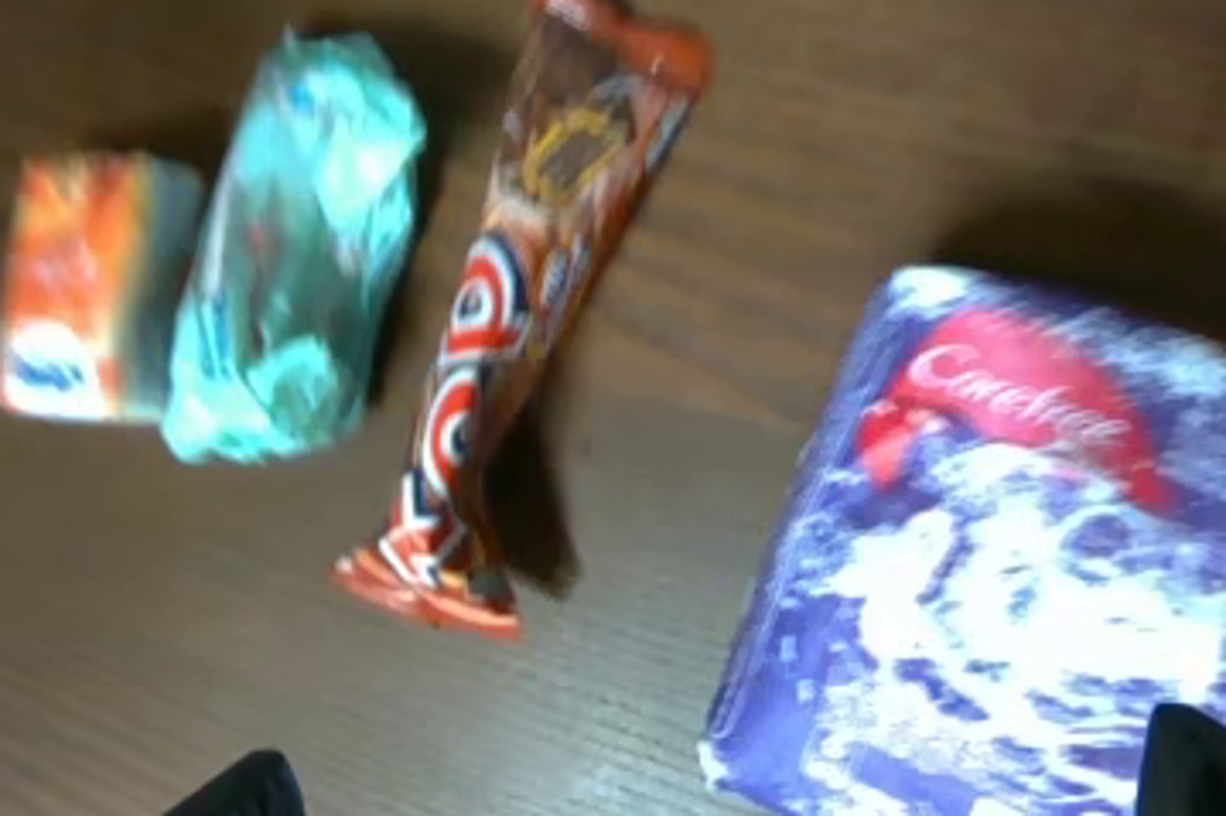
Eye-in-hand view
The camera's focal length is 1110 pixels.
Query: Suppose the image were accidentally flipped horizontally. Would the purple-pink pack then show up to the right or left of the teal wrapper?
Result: Left.
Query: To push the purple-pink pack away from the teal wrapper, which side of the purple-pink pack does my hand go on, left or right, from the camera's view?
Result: Left.
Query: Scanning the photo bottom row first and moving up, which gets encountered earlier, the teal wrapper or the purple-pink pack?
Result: The purple-pink pack.
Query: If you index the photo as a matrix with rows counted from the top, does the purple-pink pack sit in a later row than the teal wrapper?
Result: Yes.
